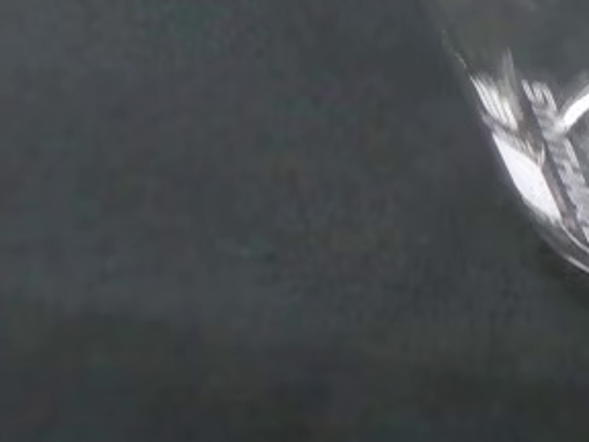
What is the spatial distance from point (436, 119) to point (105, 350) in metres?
0.091

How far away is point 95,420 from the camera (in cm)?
27.5

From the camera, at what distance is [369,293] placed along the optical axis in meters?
0.264

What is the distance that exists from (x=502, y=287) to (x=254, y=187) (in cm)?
6.8

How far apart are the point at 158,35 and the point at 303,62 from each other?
49 millimetres

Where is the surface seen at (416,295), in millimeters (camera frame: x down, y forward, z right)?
(15, 259, 25)

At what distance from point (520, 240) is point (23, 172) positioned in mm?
137

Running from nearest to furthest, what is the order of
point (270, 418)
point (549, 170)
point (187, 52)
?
point (549, 170), point (270, 418), point (187, 52)

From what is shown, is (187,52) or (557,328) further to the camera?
(187,52)

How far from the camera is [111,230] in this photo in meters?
0.303

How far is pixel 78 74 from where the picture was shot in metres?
0.338

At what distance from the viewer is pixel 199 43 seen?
32.4cm

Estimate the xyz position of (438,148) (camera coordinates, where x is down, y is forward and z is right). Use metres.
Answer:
(-0.016, 0.276, 0.032)

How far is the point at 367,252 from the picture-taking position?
0.269m

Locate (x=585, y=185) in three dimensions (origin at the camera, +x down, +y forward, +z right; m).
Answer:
(-0.006, 0.213, 0.049)

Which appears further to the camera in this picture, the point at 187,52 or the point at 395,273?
the point at 187,52

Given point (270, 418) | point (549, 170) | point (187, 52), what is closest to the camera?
point (549, 170)

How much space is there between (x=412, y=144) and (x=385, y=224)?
0.82 inches

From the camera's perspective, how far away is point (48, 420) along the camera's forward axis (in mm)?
281

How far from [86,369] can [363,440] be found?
0.071 m

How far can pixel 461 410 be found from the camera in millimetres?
242

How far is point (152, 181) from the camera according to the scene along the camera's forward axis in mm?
306

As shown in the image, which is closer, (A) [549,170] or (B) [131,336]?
(A) [549,170]
